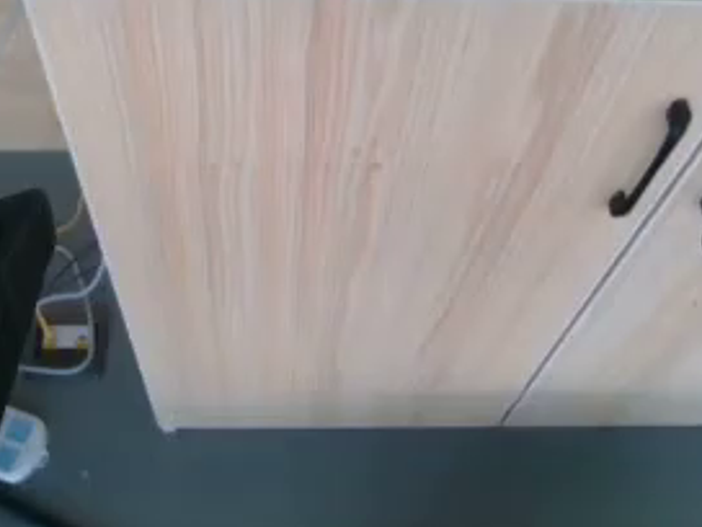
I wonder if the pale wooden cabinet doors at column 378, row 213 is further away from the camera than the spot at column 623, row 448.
no

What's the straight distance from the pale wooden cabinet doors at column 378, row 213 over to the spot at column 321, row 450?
50.5 centimeters

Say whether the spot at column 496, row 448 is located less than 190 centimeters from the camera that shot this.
yes

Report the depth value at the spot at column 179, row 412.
96.5 centimeters

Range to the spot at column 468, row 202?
64.6 centimeters

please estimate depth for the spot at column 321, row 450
107.2 centimeters

